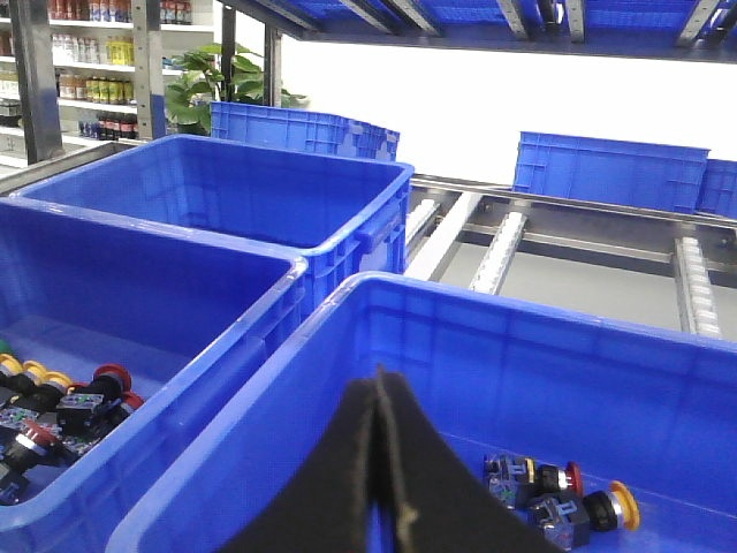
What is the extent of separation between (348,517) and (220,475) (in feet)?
0.983

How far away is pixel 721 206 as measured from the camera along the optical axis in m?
1.661

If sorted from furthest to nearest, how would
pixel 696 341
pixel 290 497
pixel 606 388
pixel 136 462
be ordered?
pixel 606 388
pixel 696 341
pixel 136 462
pixel 290 497

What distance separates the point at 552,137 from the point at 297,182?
0.824 metres

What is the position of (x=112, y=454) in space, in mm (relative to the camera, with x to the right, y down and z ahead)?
(-144, 109, 326)

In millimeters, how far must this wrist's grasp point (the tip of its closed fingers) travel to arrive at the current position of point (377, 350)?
434

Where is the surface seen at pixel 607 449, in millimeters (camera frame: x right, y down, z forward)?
(211, 163, 499)

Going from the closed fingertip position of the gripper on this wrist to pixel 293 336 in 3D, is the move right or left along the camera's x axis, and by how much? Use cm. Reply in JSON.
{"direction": "left", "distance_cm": 5.8}

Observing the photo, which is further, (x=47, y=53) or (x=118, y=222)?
(x=47, y=53)

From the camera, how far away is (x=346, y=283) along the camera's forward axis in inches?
19.87

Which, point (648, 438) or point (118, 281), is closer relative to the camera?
point (648, 438)

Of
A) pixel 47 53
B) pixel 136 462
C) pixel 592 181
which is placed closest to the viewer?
pixel 136 462

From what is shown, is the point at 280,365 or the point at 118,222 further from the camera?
the point at 118,222

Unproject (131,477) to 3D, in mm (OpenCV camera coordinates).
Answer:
(-142, 130, 348)

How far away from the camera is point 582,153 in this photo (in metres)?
1.431

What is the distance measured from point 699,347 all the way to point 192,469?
37.0 cm

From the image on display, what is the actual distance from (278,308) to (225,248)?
115mm

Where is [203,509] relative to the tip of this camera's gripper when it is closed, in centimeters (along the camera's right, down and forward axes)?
(-9.6, 11.0, 21.2)

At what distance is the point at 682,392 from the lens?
0.452 m

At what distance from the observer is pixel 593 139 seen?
1.415 meters

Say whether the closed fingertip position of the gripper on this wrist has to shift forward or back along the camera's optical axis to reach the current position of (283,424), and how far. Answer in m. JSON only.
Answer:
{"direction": "forward", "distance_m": 0.293}

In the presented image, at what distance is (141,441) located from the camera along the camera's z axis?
13.66 inches

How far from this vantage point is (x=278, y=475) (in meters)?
0.416

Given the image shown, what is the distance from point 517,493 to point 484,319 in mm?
145

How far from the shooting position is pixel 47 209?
0.645m

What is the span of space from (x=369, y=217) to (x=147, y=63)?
1.221 m

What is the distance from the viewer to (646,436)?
0.479m
